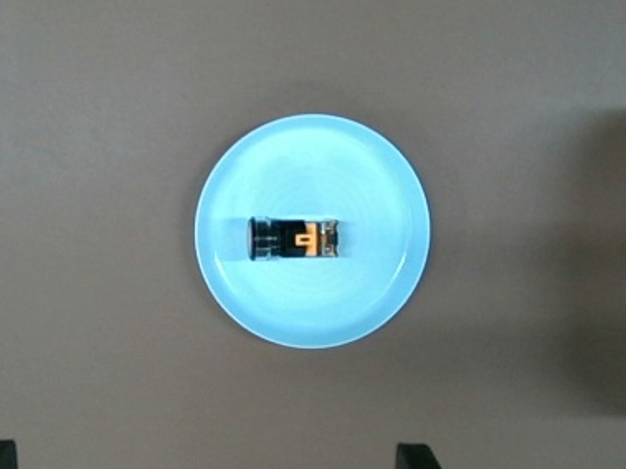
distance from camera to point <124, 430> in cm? Approx. 52.2 centimeters
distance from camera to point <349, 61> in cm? Approx. 51.6 centimeters
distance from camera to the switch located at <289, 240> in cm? Approx. 48.4 centimeters
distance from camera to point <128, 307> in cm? Approx. 51.4 centimeters
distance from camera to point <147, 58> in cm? Approx. 49.9 centimeters
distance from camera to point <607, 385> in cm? Approx. 56.1 centimeters
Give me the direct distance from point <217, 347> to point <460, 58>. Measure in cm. Approx. 30.5 centimeters
